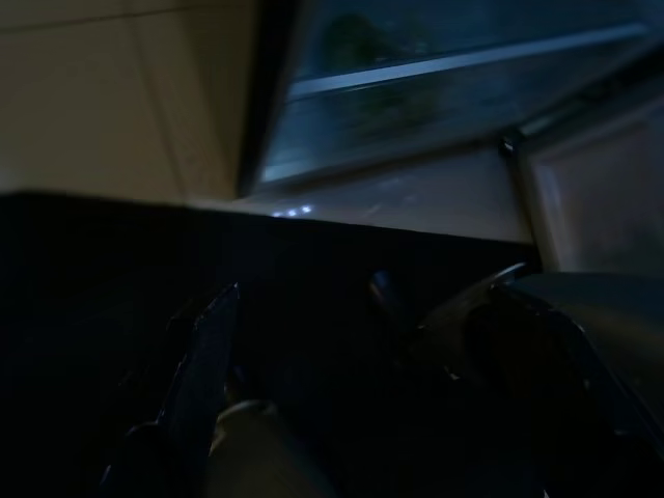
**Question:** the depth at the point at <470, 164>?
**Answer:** 83.9 cm

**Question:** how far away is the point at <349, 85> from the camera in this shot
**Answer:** 40.9 cm

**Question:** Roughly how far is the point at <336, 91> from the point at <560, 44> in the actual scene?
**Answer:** 28.9 cm

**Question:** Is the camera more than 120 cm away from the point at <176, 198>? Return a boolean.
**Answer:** False

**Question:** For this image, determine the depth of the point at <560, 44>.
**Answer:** 49.3 cm

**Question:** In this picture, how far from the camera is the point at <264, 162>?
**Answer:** 52.4 cm

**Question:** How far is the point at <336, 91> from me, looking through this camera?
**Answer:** 41.6 cm

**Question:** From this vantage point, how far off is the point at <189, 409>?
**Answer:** 7.4 cm

